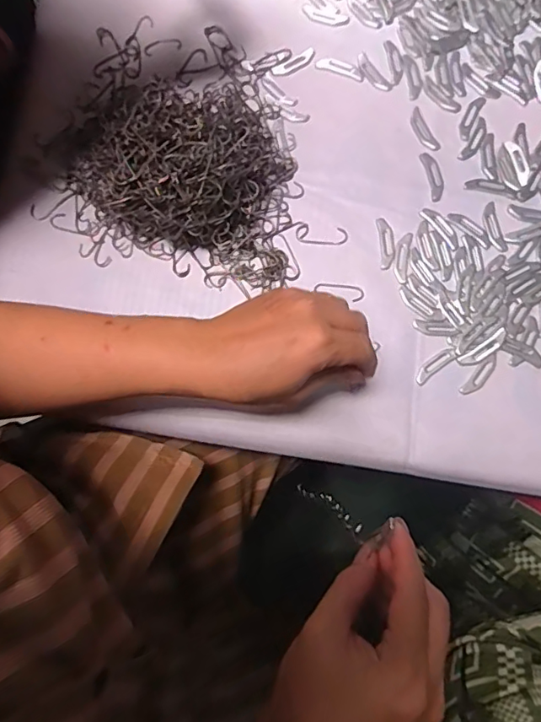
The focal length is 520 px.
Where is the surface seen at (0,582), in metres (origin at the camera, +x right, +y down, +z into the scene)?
(-0.121, 0.099, 0.233)

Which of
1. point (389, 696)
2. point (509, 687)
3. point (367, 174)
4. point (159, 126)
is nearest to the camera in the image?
point (389, 696)

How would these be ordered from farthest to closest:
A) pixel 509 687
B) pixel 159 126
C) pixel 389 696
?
1. pixel 159 126
2. pixel 509 687
3. pixel 389 696

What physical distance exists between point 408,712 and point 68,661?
0.517ft

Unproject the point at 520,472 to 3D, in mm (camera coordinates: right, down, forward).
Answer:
(195, 87, 405)

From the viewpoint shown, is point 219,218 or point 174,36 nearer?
point 219,218

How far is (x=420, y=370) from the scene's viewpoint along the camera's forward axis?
421 mm

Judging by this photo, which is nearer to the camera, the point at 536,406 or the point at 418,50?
the point at 536,406

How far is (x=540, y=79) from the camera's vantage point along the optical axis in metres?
0.463

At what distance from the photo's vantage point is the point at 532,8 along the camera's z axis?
47.1 cm

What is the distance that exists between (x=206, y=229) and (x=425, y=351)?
202mm

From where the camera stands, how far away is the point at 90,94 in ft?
1.529

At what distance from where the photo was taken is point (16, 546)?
245mm

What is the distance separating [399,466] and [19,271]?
352mm

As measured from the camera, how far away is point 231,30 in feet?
1.573

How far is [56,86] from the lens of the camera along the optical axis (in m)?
0.466

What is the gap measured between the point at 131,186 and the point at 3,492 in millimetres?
242

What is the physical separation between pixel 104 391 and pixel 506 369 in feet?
1.016

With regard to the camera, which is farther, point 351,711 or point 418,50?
point 418,50

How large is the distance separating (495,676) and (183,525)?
274 millimetres

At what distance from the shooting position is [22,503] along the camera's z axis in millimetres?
268

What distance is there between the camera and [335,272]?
436 millimetres

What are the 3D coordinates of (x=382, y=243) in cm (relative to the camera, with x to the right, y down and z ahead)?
(9.5, -10.0, 43.9)
